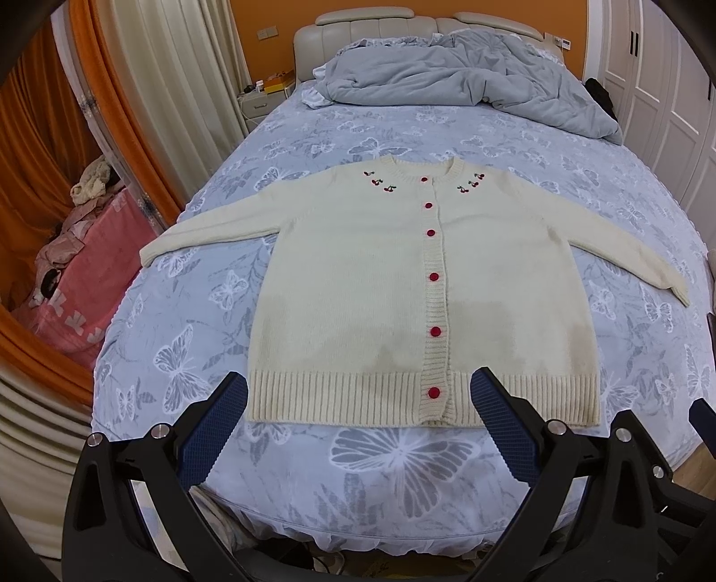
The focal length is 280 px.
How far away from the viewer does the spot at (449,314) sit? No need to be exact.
34 centimeters

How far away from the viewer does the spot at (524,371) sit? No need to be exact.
28 centimeters

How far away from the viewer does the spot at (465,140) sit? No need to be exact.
63 centimeters

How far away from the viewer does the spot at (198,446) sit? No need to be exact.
7 centimeters

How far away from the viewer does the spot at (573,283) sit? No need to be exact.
34 centimeters

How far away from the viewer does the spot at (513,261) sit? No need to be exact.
38 centimeters

